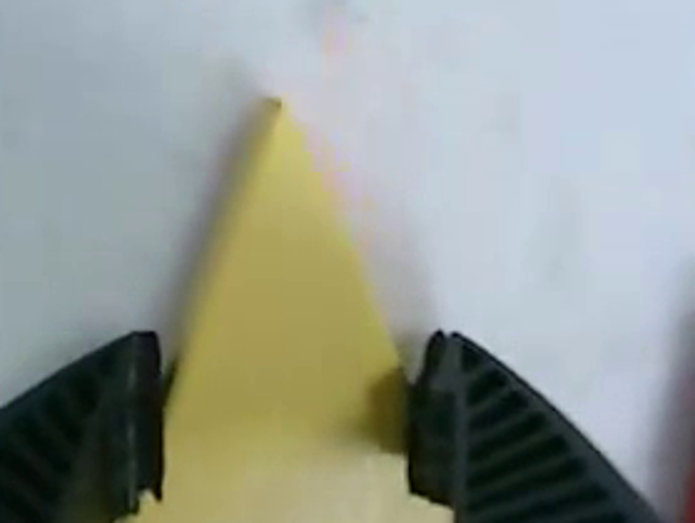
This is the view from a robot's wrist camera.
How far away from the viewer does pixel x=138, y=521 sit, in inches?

About 5.0 inches.

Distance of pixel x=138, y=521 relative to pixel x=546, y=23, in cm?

About 7.0 centimetres.

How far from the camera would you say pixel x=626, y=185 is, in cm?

About 12.3 centimetres.

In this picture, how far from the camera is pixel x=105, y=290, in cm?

About 12.5 centimetres.

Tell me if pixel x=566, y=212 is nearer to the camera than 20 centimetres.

Yes.

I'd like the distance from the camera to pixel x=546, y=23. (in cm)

About 11.7 centimetres.

